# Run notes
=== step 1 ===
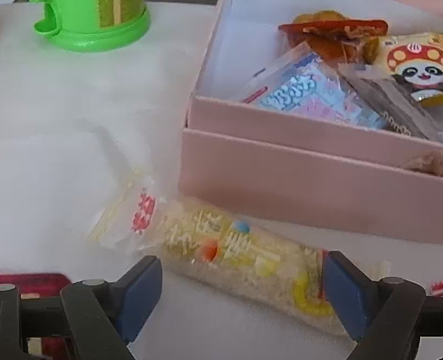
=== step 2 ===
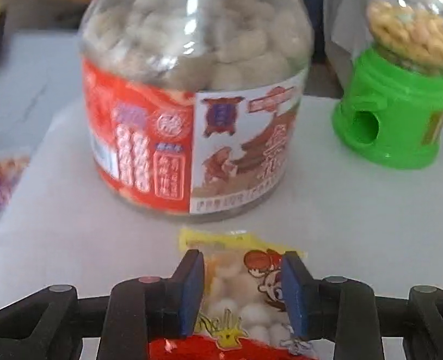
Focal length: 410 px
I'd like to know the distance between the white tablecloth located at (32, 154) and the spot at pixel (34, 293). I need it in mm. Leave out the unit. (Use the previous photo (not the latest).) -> 83
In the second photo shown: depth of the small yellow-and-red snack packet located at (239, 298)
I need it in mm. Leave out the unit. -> 155
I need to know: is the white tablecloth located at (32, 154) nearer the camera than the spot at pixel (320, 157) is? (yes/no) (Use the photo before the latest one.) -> no
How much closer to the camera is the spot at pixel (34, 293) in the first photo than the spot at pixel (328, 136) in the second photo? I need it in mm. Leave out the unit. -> 116
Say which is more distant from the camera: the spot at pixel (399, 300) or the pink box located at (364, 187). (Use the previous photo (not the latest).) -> pink box located at (364, 187)
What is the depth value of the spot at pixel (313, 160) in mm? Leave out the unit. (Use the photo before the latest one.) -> 162
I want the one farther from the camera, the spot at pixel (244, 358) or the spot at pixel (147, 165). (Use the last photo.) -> spot at pixel (147, 165)
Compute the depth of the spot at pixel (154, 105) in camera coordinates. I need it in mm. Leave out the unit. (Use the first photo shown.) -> 239
